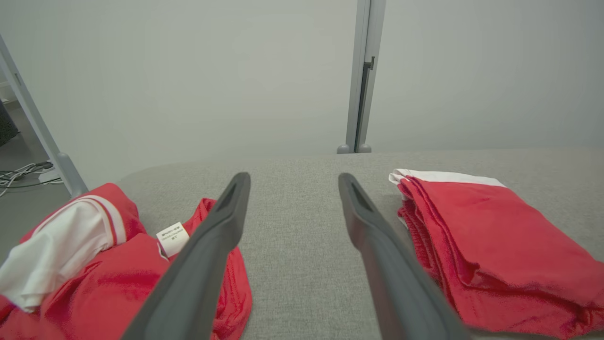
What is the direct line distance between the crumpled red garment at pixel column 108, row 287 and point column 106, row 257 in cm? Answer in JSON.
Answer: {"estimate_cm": 3.4}
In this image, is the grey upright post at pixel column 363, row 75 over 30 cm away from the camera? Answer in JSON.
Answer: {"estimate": true}
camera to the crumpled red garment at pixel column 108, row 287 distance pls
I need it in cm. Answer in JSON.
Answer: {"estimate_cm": 17.1}
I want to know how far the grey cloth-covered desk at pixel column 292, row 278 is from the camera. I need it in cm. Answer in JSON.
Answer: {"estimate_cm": 21.6}
